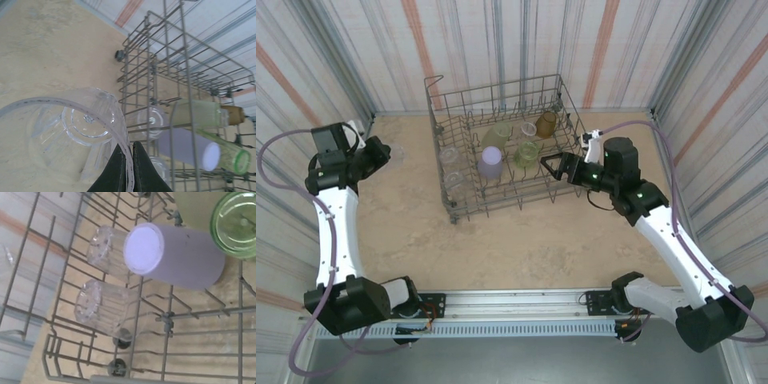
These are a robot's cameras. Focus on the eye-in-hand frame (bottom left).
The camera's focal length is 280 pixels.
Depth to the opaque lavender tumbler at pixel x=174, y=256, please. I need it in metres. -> Estimated at 0.319 m.
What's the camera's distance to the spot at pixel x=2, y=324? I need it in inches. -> The camera is 30.0 in from the spot at pixel x=2, y=324.
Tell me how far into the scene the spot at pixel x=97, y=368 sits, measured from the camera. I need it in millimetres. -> About 545 mm from the camera.
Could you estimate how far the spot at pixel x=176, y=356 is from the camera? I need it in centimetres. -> The camera is 43.2 cm from the spot at pixel x=176, y=356.
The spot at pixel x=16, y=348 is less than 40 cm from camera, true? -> no
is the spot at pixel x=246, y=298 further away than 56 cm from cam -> no
